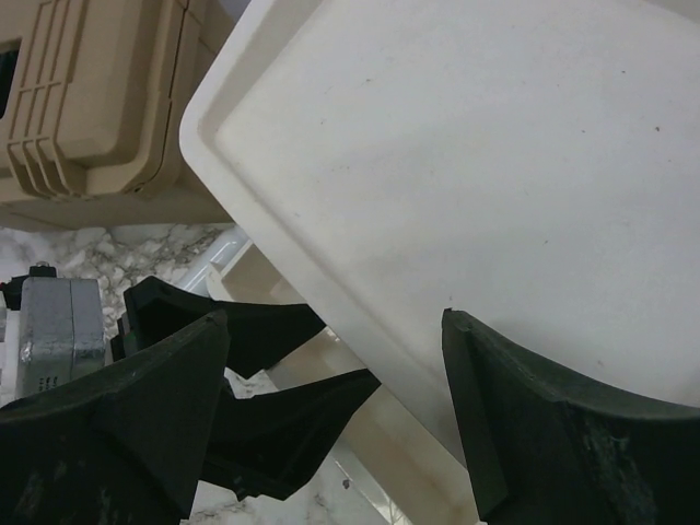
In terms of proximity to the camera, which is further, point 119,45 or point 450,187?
point 119,45

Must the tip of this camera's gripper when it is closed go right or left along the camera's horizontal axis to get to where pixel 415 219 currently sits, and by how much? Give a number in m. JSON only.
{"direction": "right", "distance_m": 0.032}

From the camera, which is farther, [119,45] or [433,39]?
[119,45]

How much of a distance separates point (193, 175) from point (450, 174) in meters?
0.281

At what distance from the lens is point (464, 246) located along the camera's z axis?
0.572ft

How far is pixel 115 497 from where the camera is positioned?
3.10 inches

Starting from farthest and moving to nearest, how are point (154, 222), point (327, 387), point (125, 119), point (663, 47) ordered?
point (154, 222), point (125, 119), point (327, 387), point (663, 47)

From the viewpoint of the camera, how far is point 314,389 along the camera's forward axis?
217 millimetres

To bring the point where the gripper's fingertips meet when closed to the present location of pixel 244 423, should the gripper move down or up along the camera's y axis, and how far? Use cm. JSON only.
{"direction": "down", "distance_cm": 4.9}

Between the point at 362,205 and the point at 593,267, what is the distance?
0.316 feet

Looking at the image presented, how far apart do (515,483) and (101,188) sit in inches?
14.40

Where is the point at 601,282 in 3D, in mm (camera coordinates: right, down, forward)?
(90, 6, 154)

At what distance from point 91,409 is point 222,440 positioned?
0.112m

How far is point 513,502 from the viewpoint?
0.087 meters

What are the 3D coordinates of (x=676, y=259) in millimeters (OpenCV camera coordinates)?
(112, -2, 146)

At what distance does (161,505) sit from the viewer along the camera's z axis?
9.7 centimetres

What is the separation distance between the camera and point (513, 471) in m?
0.086

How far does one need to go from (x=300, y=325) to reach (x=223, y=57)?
0.525 feet

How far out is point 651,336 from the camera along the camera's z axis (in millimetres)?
145

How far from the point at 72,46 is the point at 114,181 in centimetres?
11.4

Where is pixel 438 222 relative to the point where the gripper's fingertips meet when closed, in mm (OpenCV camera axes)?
(41, -38, 31)

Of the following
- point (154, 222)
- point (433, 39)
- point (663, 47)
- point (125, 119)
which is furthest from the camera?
point (154, 222)

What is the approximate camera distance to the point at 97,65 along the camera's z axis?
12.93 inches

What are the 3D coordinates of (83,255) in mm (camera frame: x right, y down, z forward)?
(-386, -15, 607)

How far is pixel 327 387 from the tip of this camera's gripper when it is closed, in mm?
84

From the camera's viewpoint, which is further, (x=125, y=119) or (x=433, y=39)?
(x=125, y=119)

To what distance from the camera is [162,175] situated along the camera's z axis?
347 millimetres
